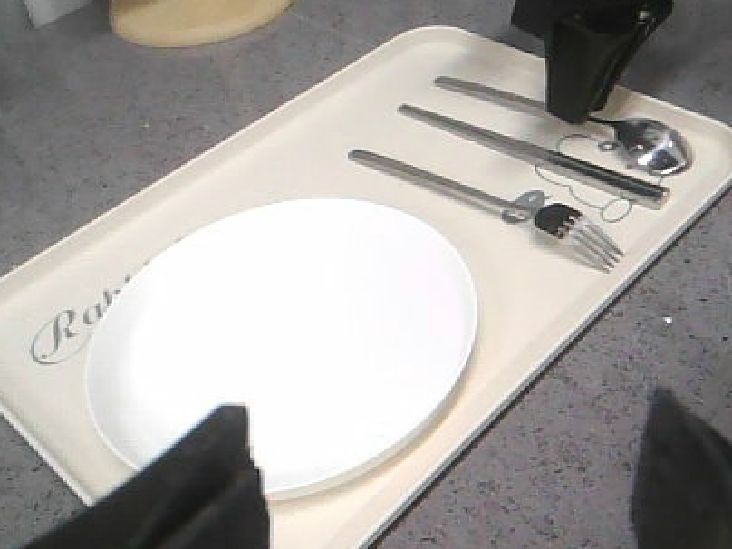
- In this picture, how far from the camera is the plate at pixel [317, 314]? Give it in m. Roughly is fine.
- 0.45 m
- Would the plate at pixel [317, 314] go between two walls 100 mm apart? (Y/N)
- N
